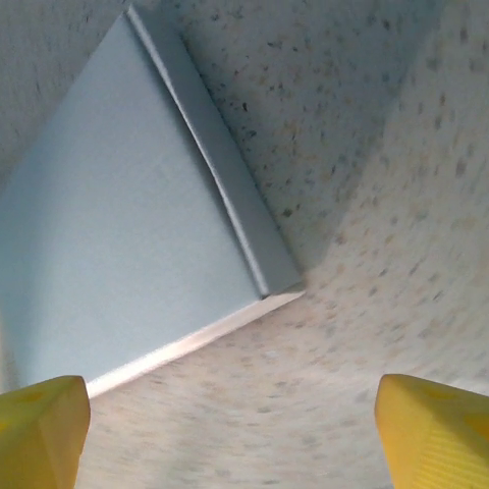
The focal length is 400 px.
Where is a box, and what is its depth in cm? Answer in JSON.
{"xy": [129, 243], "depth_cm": 17.5}
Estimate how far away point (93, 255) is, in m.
0.192
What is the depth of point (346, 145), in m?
0.144
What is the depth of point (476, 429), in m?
0.071
